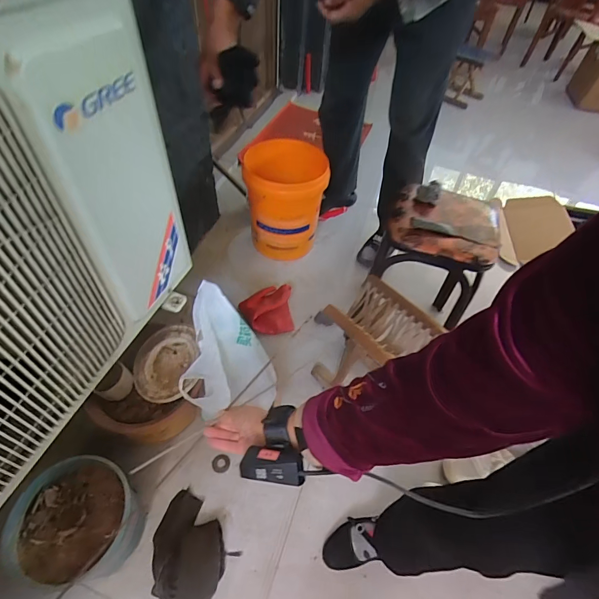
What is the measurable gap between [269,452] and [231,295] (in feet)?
3.240

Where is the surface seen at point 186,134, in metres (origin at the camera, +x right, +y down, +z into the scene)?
(-0.399, -0.584, 1.259)

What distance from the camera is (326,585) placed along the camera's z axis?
814 mm

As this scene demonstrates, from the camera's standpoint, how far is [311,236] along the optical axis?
1.471 meters

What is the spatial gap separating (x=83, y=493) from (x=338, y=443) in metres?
0.684

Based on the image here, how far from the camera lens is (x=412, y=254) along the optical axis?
0.892 m

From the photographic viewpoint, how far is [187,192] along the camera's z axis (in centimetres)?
141.2

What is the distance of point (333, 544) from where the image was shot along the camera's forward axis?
0.859 m

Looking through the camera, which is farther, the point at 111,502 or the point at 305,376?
the point at 305,376

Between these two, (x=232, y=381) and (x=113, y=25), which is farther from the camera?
(x=232, y=381)

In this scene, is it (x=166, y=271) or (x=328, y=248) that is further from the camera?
(x=328, y=248)

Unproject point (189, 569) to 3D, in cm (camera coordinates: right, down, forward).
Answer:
(-23.6, 57.9, 76.2)

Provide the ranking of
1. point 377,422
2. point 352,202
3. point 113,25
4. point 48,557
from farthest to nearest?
point 352,202, point 48,557, point 113,25, point 377,422

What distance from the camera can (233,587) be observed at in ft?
2.623

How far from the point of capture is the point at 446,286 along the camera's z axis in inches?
50.51

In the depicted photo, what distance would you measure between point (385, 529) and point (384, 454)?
0.638m

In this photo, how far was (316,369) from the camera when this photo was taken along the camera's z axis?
3.573ft

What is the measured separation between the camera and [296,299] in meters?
1.444

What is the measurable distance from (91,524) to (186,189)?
112.2 cm

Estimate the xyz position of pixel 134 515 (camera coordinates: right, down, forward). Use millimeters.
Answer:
(-401, 525, 864)

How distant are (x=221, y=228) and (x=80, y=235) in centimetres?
116.0

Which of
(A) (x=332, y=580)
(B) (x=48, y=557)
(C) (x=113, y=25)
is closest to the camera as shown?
(C) (x=113, y=25)

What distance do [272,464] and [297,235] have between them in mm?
1112
